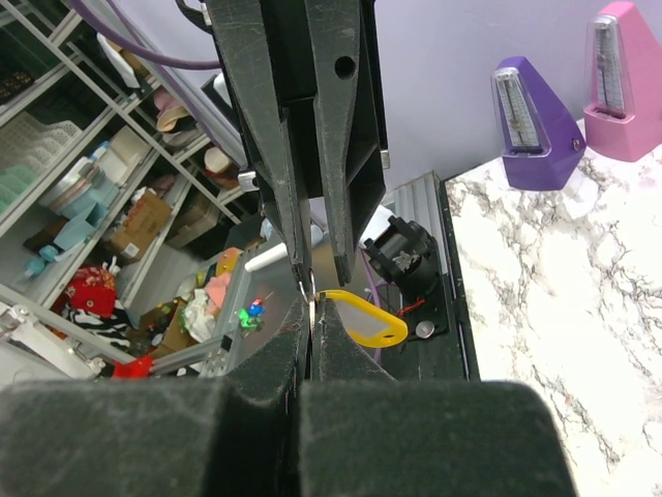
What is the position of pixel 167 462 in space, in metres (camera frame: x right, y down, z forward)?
(-0.012, 0.016, 0.030)

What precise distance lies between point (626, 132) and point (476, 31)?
10.86 inches

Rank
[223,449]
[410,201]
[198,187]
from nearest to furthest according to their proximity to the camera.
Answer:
[223,449]
[410,201]
[198,187]

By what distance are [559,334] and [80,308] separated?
6.395ft

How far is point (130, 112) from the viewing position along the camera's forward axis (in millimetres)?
2416

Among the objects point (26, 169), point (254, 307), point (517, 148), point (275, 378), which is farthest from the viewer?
point (26, 169)

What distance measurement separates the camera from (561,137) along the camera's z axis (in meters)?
0.61

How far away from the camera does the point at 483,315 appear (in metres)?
0.57

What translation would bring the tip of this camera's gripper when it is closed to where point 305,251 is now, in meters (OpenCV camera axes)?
(-0.004, -0.020, 0.002)

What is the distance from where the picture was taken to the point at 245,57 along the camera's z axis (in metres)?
0.16

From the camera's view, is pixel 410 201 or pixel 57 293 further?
pixel 57 293

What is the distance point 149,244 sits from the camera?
2303 millimetres

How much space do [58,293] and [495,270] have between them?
190.3 centimetres

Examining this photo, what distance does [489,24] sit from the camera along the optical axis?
644mm

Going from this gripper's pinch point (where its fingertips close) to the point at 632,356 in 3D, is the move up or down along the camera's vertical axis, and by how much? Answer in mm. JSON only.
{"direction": "down", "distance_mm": 95}

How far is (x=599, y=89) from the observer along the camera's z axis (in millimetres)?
572

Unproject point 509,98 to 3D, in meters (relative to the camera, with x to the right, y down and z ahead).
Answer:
(0.255, -0.221, 0.587)

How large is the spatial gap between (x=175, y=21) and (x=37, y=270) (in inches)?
75.83

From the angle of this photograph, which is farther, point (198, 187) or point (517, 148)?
point (198, 187)

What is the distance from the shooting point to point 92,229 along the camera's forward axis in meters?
2.01

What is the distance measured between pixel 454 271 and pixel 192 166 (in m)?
2.40

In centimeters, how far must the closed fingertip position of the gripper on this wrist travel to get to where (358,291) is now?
61.1

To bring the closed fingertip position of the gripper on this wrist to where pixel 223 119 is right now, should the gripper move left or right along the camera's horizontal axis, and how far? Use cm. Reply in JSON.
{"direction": "left", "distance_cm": 20.0}

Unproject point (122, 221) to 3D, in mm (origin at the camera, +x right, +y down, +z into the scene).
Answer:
(-1166, -164, 2228)

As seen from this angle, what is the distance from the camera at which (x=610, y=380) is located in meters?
0.43

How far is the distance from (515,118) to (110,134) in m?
2.55

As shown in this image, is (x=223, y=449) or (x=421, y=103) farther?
(x=421, y=103)
